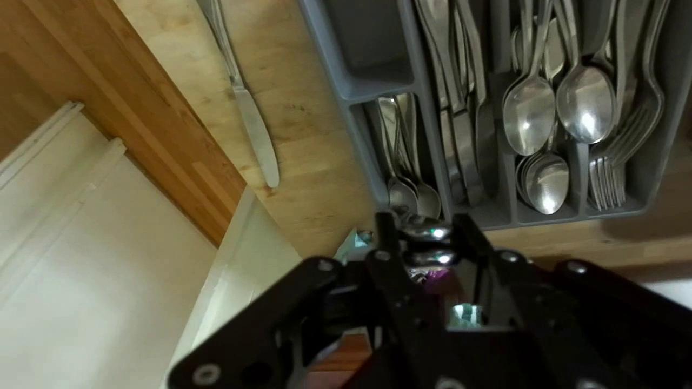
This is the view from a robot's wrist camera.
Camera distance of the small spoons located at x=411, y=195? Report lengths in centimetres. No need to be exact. 42cm
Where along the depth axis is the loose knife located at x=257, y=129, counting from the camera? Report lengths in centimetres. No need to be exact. 41cm
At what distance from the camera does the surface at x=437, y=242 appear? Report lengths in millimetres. 158mm
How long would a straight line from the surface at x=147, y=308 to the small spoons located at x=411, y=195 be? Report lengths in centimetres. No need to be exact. 165cm
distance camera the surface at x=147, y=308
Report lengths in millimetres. 1690mm
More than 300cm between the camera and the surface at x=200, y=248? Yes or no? no
